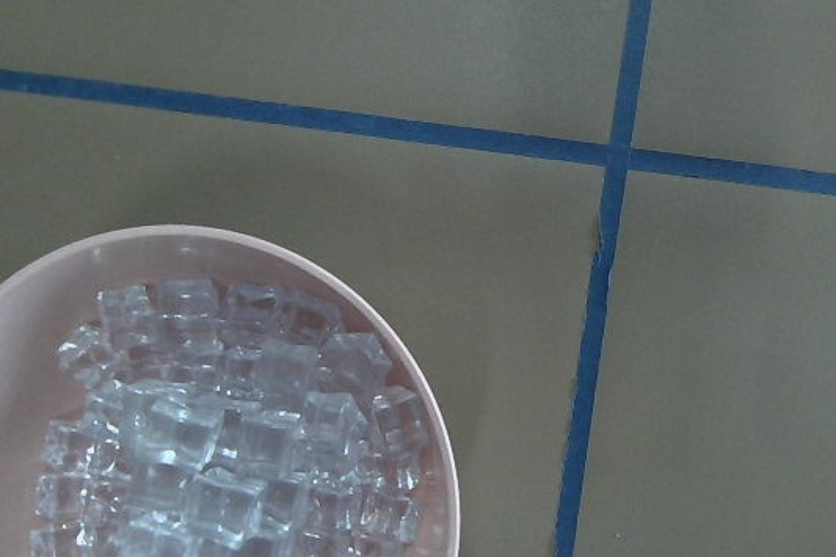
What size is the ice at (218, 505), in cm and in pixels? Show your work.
Actual span: about 3.3 cm
Endpoints: (185, 493), (259, 520)
Span in the image = sqrt((259 - 185)^2 + (520 - 493)^2) = 79 px
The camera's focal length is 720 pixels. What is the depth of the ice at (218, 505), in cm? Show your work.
Depth = focal length * actual span / span in the image = 720 * 3.3 / 79 = 30.1 cm
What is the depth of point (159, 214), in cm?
35.3
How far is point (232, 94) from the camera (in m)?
0.35
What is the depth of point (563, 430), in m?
0.34
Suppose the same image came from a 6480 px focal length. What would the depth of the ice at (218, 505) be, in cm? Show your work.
Depth = focal length * actual span / span in the image = 6480 * 3.3 / 79 = 270.7 cm
